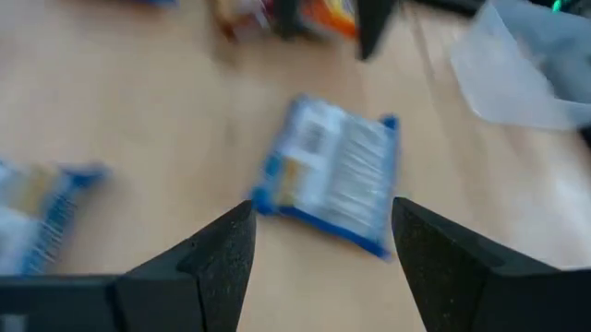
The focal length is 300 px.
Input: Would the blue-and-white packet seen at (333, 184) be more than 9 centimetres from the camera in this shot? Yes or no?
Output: Yes
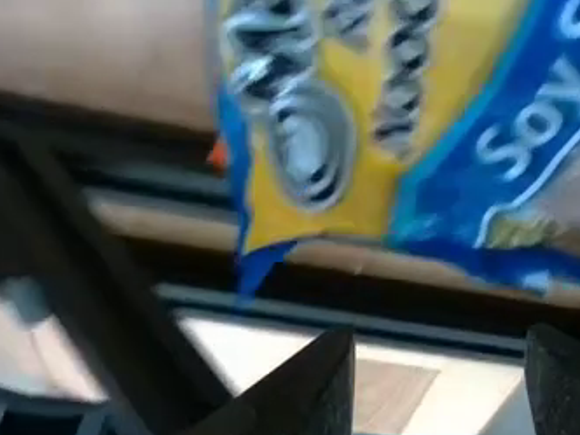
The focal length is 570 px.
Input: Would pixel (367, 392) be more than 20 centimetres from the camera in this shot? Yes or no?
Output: Yes
